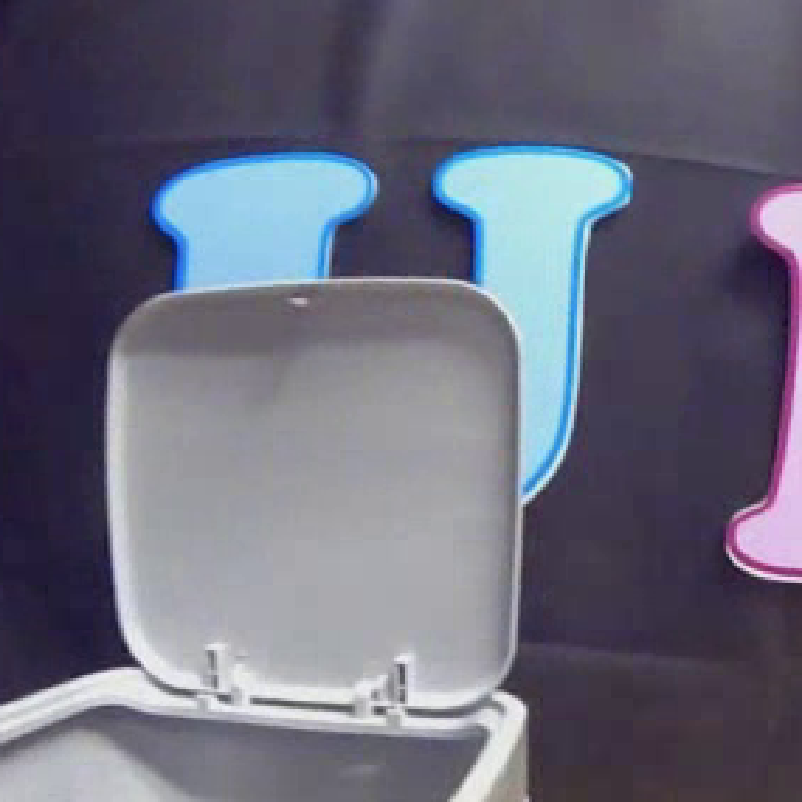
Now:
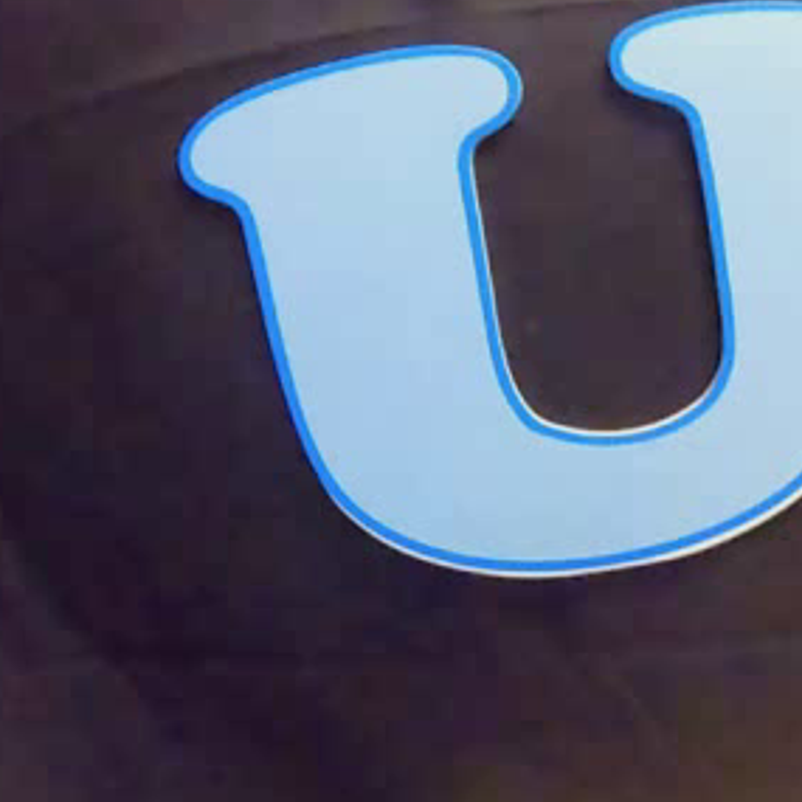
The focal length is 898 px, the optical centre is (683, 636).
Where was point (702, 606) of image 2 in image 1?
hidden
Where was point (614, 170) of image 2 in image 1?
[422, 257]
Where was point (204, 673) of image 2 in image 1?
[55, 596]
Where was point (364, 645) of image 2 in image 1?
hidden
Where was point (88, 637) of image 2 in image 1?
out of view
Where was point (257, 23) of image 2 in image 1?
[230, 117]
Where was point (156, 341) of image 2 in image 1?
[100, 333]
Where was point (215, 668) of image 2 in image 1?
[64, 592]
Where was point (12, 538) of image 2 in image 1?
out of view
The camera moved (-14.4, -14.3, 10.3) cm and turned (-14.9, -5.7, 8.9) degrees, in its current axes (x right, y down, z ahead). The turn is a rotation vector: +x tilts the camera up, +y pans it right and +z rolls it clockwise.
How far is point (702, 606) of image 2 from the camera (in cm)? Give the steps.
Same point in image 1: hidden, so can't triangulate
Depth ~ 49.1 cm
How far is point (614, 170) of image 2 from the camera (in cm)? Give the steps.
Same point in image 1: (422, 257)
Lens distortion: too large to triangulate
Depth ~ 36.1 cm
